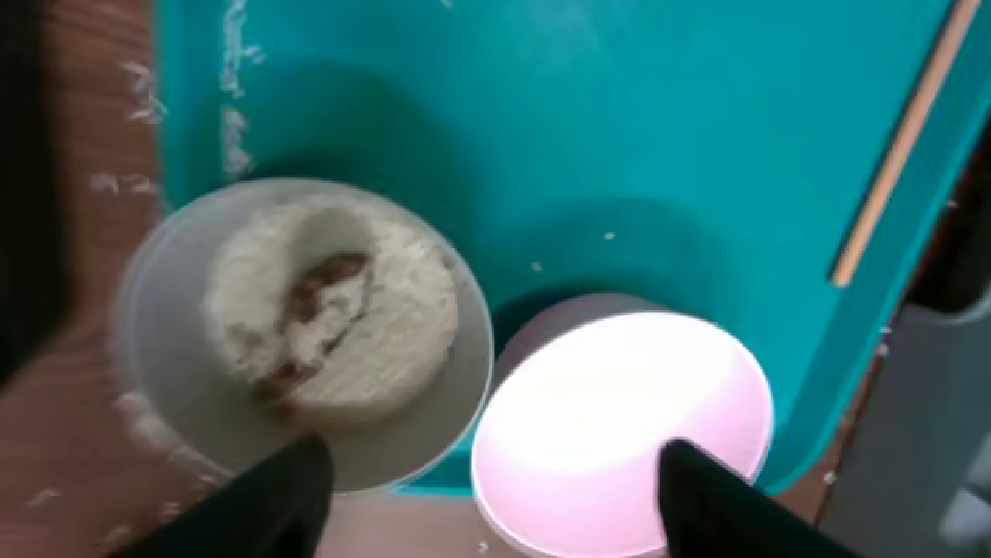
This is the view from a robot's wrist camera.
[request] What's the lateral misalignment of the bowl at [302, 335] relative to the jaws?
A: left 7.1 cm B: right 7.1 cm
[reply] A
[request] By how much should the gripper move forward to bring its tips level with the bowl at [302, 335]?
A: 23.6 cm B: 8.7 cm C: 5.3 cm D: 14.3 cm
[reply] B
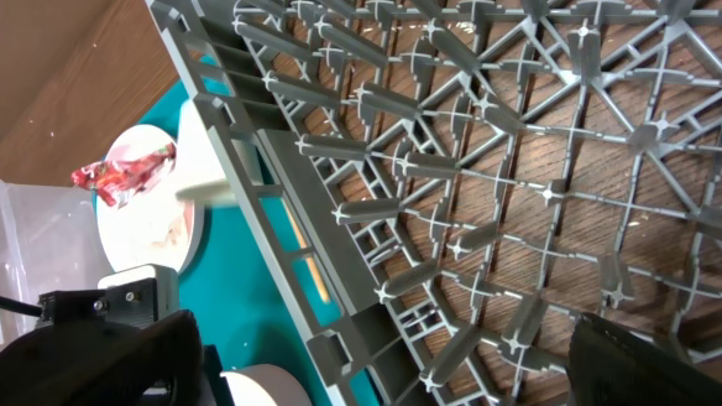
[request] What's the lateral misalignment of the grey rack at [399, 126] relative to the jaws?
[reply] right 1.1 cm
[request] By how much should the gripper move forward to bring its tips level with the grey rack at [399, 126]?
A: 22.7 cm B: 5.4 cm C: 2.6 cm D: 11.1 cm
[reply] A
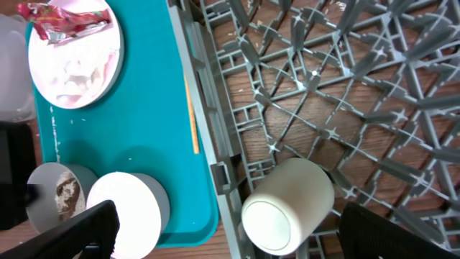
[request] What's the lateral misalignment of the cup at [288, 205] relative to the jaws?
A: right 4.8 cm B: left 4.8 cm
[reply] A
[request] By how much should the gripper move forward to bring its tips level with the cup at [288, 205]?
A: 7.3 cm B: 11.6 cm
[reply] A
